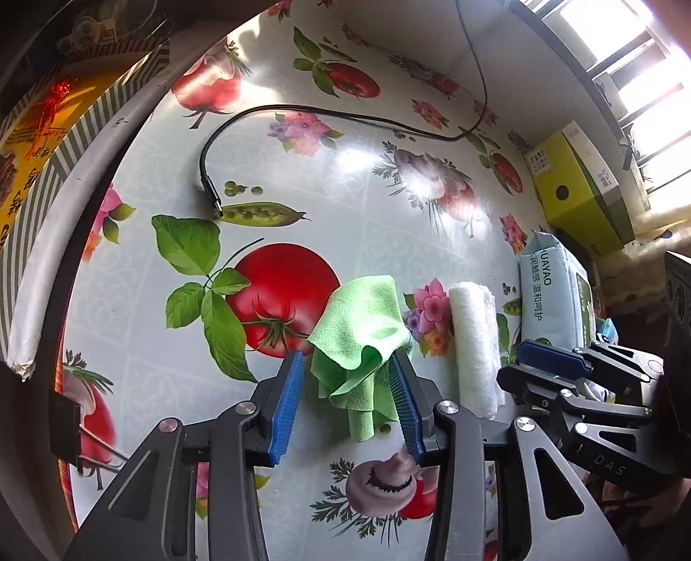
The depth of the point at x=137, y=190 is 12.0 cm.
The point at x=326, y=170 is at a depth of 18.1 cm.
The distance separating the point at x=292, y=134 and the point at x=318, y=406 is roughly 19.2 cm.
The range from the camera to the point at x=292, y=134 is 17.8 cm.
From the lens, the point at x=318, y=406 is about 14.1 cm away.
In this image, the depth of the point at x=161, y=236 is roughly 12.8 cm.
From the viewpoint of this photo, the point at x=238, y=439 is 6.3 cm away.
